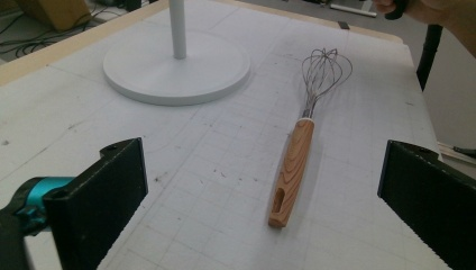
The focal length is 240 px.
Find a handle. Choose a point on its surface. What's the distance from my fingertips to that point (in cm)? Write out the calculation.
Where the fingertips would meet: at (258, 151), depth ≈ 11.4 cm
Handle: at (293, 165), depth ≈ 21.8 cm
Forward = object depth − fingertip depth = 21.8 − 11.4 = 10.4 cm
Right of the fingertips ≈ 4.0 cm
Down from the fingertips ≈ 2.0 cm
Straight-line distance = √(forward² + right² + down²) = √(10.4² + 4.0² + 2.0²) = 11.3 cm
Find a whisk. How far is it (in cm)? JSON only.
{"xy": [325, 73], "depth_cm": 38.5}
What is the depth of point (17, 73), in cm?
31.5
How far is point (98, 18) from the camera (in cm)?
184.7
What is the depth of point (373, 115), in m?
0.316
